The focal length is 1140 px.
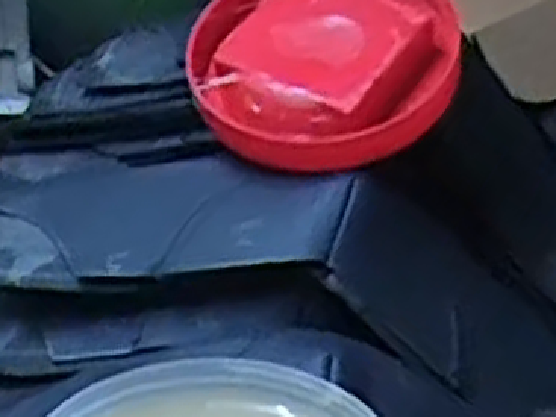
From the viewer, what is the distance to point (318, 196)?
476 mm

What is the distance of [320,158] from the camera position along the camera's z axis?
0.476m

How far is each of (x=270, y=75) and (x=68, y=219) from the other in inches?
4.49

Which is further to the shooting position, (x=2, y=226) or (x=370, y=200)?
(x=2, y=226)

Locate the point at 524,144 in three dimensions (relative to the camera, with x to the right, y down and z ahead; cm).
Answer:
(12.5, -3.2, 57.6)

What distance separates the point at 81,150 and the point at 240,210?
0.431ft

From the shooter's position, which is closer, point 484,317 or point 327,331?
point 327,331

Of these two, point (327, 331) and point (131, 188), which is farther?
point (131, 188)

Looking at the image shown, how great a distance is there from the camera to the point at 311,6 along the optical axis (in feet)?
1.688

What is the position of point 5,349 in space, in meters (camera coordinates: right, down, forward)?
(-0.124, 0.064, 0.517)

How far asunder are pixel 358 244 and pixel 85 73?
0.187 meters

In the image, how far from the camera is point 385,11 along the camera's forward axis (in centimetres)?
50.3

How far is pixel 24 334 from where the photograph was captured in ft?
1.706

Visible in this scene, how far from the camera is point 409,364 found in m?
0.475

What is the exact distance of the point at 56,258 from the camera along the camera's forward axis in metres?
0.502

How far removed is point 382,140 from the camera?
0.466 metres

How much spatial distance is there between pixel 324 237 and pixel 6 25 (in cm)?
39.8

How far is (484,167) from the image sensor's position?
54.7cm

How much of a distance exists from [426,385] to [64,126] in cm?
23.1

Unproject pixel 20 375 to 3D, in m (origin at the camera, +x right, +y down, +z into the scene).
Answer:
(-0.115, 0.074, 0.506)

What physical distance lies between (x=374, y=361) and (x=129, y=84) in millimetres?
195
